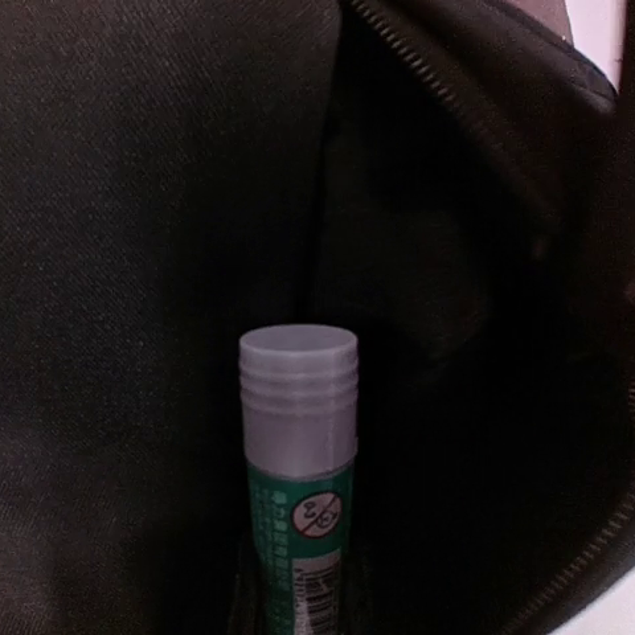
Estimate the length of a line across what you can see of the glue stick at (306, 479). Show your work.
Real size ≈ 1.6 cm
Opposite edges: (249, 479), (351, 479)
Size in the image = 351 − 249 = 102 px
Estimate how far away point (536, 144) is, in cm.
6.0
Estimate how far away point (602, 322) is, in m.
0.06
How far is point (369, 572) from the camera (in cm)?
7.1
